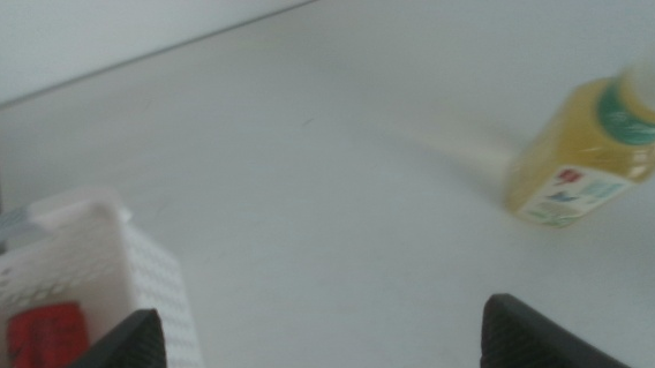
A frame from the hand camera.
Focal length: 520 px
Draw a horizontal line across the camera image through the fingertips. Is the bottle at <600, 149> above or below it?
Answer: above
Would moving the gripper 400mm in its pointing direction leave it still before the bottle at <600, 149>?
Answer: no
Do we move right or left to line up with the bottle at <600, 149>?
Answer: right
